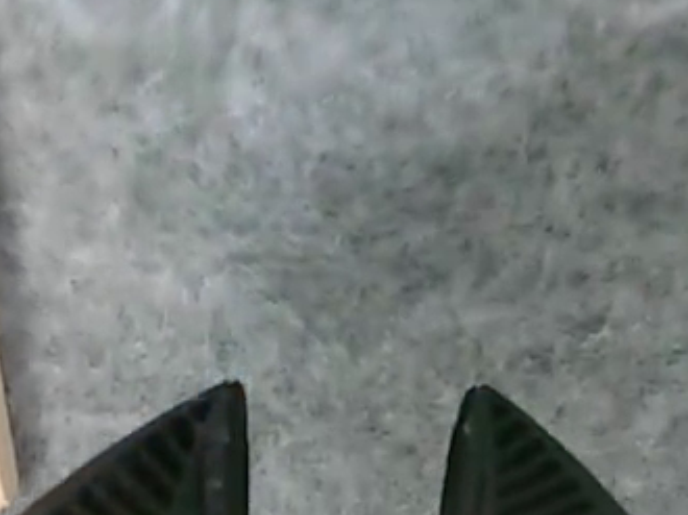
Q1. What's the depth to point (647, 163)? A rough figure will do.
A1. 15 cm

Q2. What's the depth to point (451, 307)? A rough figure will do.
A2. 16 cm

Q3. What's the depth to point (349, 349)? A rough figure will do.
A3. 16 cm

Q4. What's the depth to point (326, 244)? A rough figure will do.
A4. 15 cm

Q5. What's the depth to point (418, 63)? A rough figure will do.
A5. 15 cm

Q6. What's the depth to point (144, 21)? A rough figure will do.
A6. 14 cm

